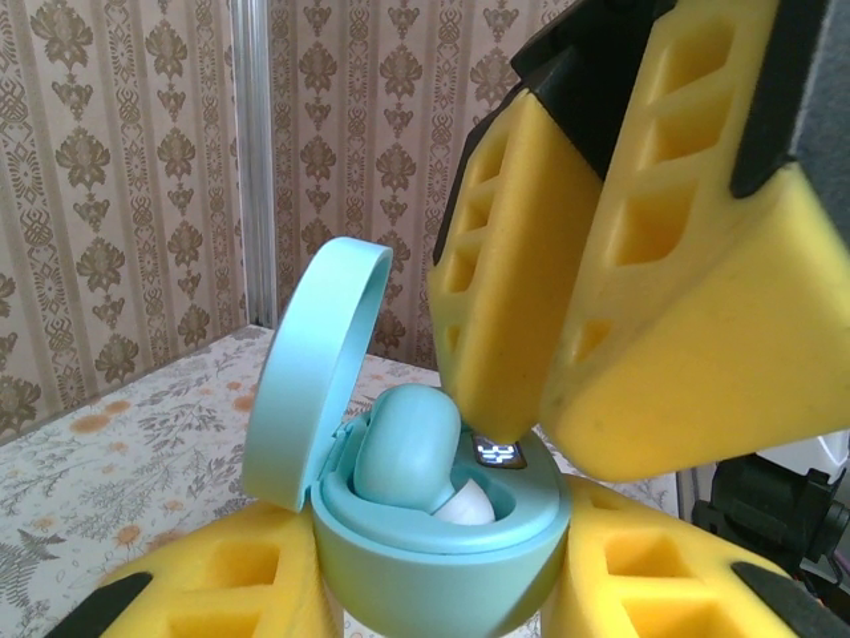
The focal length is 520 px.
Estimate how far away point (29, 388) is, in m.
0.624
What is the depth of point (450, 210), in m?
0.119
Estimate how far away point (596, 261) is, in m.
0.067
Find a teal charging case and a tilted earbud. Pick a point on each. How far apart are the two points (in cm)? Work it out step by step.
Teal charging case: at (438, 565), depth ≈ 6.8 cm
Tilted earbud: at (405, 445), depth ≈ 7.9 cm
Gap across the image ≈ 1.4 cm
Depth gap = 7.9 - 6.8 = 1.1 cm
Total distance = √(gap across the image² + depth gap²) = √(1.4² + 1.1²) = 1.8 cm
